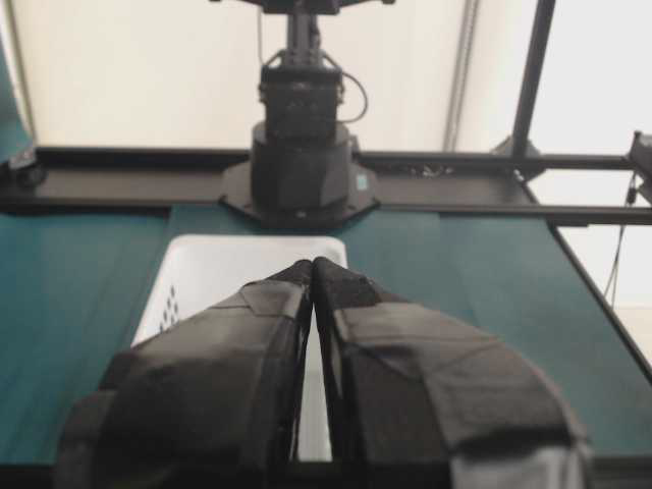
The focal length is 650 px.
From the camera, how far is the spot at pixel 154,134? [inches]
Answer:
Approx. 58.6 inches
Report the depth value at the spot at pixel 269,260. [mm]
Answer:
Approx. 549 millimeters
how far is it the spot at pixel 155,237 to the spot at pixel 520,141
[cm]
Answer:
Approx. 55.9 centimeters
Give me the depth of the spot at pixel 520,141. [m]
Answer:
Approx. 0.981 meters
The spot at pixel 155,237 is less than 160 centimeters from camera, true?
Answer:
Yes
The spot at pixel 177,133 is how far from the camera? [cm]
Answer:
Approx. 148.6 centimeters
